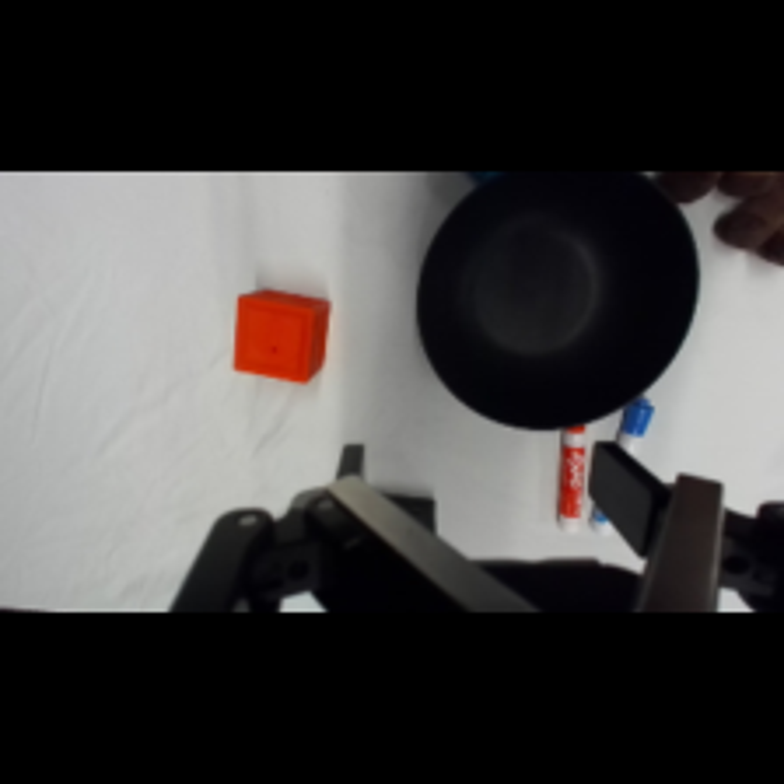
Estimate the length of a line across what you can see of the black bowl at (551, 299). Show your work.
Physical span ~ 17.5 cm
Edge pixels: (421, 301), (694, 301)
Apparent span = 694 - 421 = 273 px
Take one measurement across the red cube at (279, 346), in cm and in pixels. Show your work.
Physical span ~ 5.8 cm
Edge pixels: (276, 376), (286, 296)
Apparent span = sqrt((286 - 276)**2 + (376 - 296)**2) = 81 px
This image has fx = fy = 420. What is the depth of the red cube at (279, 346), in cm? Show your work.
Depth = focal length * physical span / apparent span = 420 * 5.8 / 81 = 30.1 cm
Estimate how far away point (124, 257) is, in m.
0.342
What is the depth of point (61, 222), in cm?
33.8
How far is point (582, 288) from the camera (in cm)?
32.3
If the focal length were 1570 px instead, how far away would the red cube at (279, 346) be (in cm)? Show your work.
Depth = focal length * physical span / apparent span = 1570 * 5.8 / 81 = 112.4 cm
